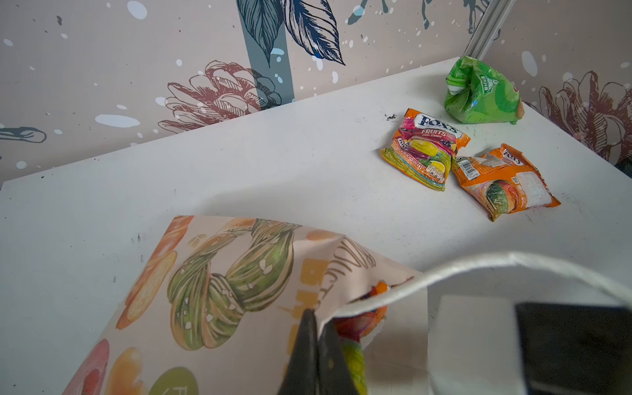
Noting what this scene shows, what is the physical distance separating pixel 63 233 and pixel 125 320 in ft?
1.175

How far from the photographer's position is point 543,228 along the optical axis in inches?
14.67

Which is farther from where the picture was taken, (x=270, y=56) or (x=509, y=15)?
(x=509, y=15)

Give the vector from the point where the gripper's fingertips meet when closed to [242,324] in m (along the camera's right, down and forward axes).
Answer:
(-0.038, 0.015, 0.025)

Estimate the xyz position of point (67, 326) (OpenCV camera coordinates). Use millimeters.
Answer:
(-328, 166, 295)

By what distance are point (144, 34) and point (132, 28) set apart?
0.051 feet

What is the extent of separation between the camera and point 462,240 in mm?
360

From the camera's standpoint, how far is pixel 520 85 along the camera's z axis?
598 millimetres

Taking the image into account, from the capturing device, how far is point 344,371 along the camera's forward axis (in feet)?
0.208

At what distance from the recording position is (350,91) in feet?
1.874

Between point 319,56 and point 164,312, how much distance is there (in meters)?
0.533

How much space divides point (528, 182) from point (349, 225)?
312 mm

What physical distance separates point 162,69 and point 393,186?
0.474 metres

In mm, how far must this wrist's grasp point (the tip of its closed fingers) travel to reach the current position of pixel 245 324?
46

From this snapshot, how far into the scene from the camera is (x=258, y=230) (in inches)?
6.40

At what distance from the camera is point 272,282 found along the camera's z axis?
12.7 centimetres

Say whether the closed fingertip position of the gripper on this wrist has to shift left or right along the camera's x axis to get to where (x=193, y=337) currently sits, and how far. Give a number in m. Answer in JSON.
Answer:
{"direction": "left", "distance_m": 0.067}

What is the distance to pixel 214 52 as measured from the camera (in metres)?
0.427

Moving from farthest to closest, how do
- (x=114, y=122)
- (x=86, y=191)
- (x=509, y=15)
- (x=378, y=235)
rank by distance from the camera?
(x=509, y=15) → (x=114, y=122) → (x=86, y=191) → (x=378, y=235)

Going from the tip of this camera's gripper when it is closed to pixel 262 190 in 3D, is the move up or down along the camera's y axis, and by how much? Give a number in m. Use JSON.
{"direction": "up", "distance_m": 0.055}

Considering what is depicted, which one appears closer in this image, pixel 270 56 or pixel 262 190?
pixel 262 190

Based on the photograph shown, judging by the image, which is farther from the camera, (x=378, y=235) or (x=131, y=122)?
(x=131, y=122)

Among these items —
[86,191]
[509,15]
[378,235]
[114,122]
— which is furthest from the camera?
[509,15]

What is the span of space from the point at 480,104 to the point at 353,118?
0.830 ft

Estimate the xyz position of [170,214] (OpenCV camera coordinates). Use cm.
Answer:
(-25.0, 3.5, 38.4)

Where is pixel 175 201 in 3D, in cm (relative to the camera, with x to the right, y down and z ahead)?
(-24.8, 1.5, 39.7)

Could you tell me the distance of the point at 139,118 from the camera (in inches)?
17.75
